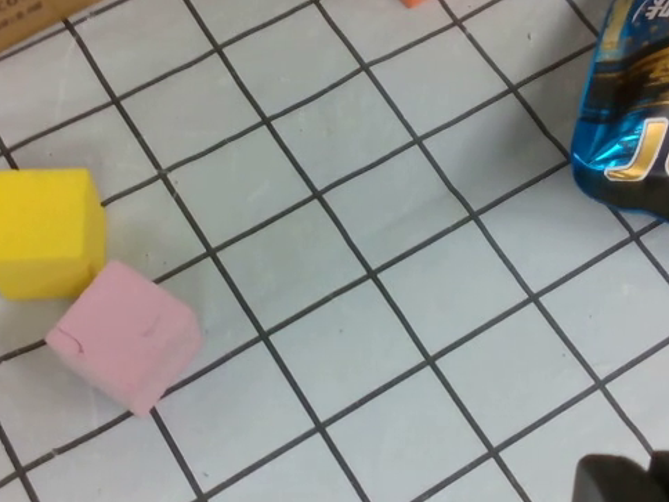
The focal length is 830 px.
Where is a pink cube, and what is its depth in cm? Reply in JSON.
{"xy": [130, 338], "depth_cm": 27.2}
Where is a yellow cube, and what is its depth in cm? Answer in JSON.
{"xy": [42, 248], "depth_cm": 28.2}
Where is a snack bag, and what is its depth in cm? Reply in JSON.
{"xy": [665, 147], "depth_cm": 29.7}
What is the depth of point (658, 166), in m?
0.298
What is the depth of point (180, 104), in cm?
34.3
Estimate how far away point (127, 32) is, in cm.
35.4
